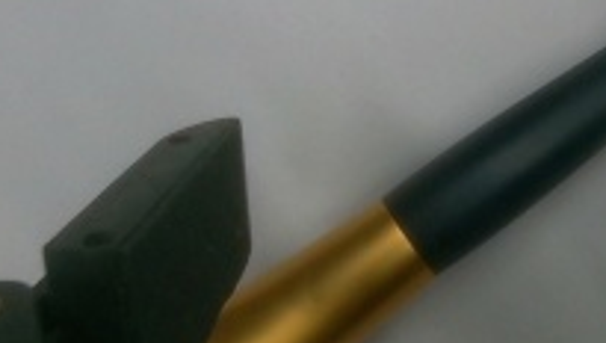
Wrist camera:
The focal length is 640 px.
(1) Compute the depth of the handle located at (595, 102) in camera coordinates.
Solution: 10.4 cm
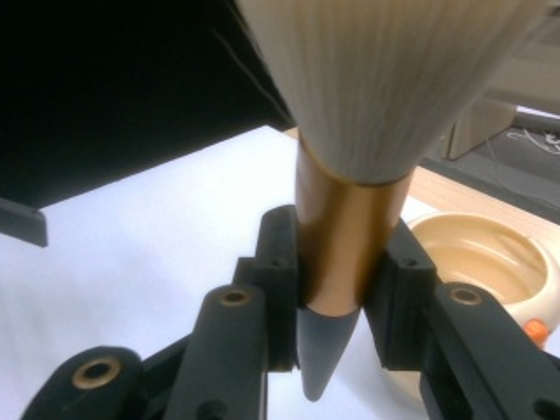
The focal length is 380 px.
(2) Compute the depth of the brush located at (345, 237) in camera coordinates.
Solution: 7.5 cm
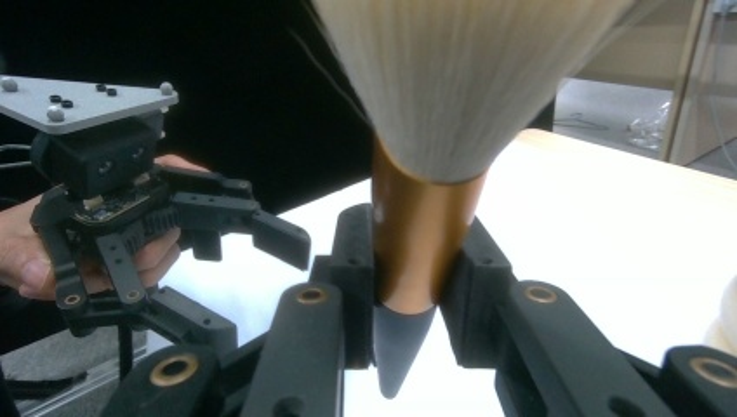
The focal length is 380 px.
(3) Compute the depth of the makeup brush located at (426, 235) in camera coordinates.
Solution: 7.4 cm
